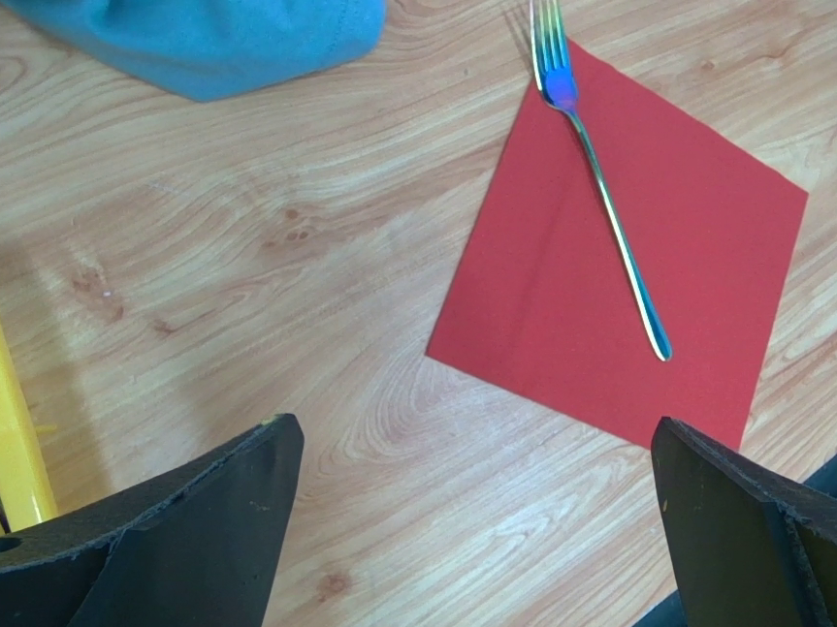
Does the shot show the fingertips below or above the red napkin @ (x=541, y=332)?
below
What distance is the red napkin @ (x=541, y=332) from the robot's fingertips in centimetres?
about 19.8 centimetres
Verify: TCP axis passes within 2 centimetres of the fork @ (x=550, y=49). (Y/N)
N
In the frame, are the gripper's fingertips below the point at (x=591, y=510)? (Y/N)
N
